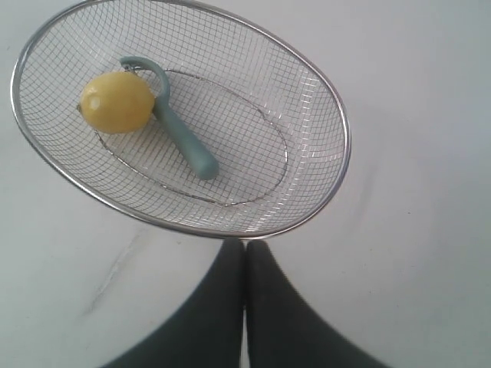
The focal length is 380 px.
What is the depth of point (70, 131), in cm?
37.1
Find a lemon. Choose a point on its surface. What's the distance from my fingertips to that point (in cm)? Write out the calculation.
Where the fingertips would meet: pixel (249, 273), depth ~ 12.0 cm
Lemon: pixel (116, 101), depth ~ 33.5 cm
Ahead = object depth - fingertip depth = 33.5 - 12.0 = 21.5 cm
Right of the fingertips ~ -11.4 cm
Down from the fingertips ~ -9.2 cm
Straight-line distance = sqrt(ahead**2 + right**2 + down**2) = sqrt(21.5**2 + (-11.4)**2 + (-9.2)**2) = 26.0 cm
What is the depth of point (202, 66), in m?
0.41
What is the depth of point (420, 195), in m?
0.38
